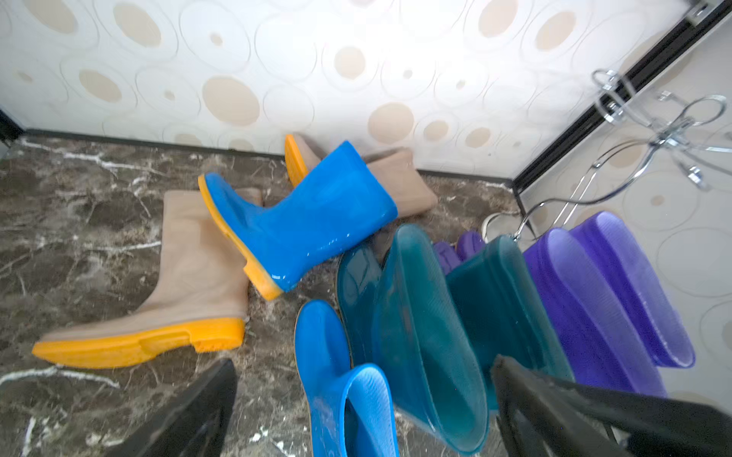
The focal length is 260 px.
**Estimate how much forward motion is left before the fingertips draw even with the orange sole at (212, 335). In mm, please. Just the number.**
192

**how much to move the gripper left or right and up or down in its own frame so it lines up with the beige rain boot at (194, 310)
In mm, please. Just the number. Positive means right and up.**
(-241, -176)

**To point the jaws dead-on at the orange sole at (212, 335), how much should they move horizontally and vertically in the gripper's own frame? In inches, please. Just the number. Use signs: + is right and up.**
(-8.2, -7.8)

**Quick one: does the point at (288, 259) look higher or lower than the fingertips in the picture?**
higher

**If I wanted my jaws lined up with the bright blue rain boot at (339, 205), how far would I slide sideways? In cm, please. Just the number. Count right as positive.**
-4.2

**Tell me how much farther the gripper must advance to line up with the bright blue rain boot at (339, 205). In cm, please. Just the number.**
36.7

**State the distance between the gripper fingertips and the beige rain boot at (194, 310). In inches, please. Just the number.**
14.5

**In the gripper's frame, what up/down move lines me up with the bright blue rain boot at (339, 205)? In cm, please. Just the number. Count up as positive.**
-8.6

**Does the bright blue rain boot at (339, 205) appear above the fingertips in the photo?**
yes

